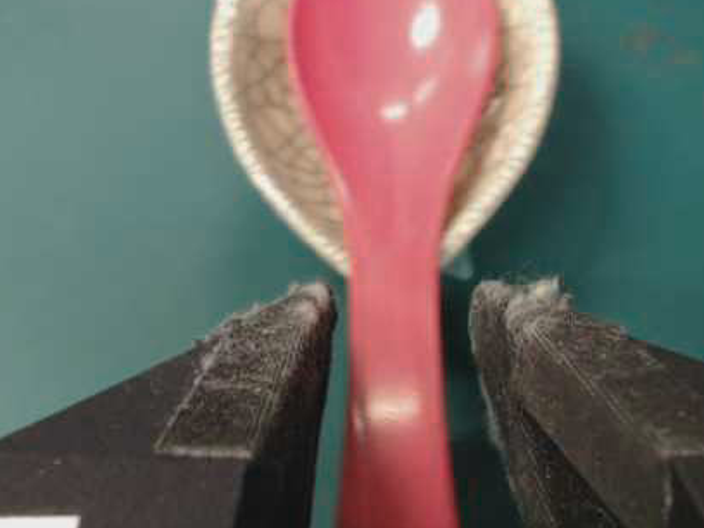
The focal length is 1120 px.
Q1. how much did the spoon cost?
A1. there's no way to tell its price from the photo.

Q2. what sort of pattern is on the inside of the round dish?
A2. it has a web of thin, dark crackle-like lines.

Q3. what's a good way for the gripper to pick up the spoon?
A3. close the jaws gently on its handle and lift it straight up so the dish underneath doesn't tip.

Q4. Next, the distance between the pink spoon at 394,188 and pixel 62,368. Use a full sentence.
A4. The vector from the pink spoon at 394,188 to pixel 62,368 has a length of 0.064 metres.

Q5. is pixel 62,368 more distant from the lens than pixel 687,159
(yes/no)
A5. no

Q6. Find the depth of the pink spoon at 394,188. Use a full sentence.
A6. As far as I can tell, the pink spoon at 394,188 is 0.187 metres from the camera.

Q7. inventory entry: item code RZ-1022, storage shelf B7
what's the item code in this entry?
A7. the item code is RZ-1022.

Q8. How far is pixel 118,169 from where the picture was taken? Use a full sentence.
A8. The camera is separated from pixel 118,169 by 0.217 metres.

